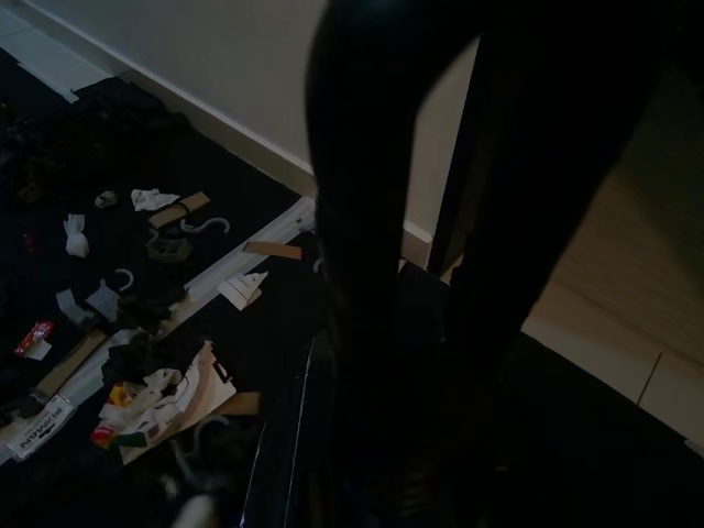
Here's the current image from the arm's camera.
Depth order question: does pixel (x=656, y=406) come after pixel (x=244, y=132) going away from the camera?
No
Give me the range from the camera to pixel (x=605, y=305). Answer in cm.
86.7
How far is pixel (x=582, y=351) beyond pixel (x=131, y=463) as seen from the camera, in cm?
15.0
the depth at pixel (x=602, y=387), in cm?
75.2
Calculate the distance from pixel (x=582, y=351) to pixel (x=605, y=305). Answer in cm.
13.6
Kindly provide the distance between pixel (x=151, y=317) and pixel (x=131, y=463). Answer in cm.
23.8
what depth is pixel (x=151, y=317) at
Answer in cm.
77.3
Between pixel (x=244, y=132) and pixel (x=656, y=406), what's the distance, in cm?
96.5
